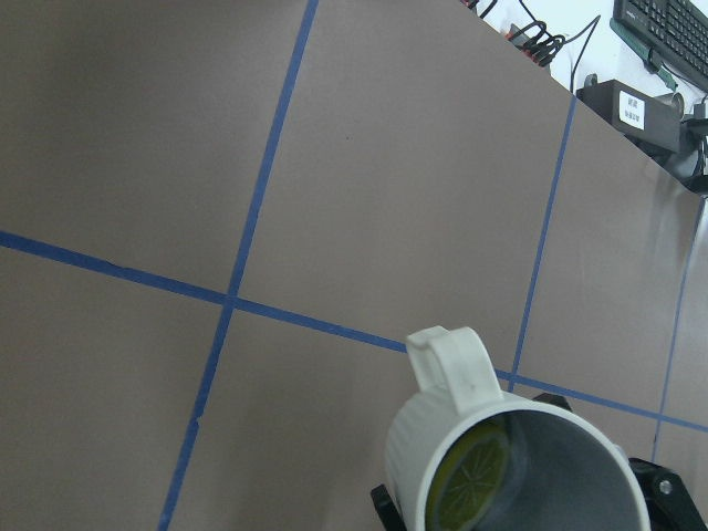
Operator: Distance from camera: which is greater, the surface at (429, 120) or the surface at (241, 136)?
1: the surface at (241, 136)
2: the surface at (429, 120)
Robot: 2: the surface at (429, 120)
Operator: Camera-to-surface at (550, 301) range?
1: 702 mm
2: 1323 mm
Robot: 1: 702 mm
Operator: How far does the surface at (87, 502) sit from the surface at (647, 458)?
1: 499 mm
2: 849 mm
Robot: 2: 849 mm
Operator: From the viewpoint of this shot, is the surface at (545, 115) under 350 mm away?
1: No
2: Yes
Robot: 1: No
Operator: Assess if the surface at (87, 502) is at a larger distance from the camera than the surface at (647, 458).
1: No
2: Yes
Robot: 1: No
